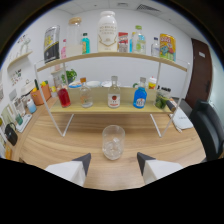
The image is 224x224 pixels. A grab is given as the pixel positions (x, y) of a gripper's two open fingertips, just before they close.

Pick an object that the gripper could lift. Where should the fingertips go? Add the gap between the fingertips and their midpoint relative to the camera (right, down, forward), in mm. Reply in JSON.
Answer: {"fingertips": [[99, 139], [127, 139]], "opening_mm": 83, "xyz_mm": [5, 79, 245]}

